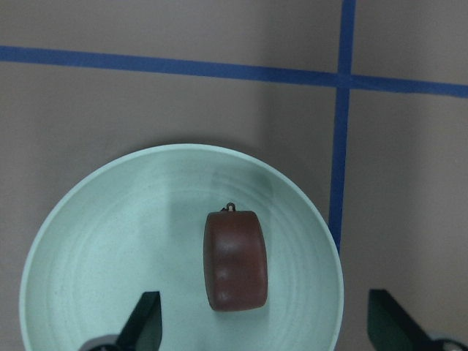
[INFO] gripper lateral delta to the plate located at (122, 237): 8.8 cm to the left
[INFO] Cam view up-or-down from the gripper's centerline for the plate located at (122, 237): up
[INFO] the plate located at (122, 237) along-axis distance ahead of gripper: 6.7 cm
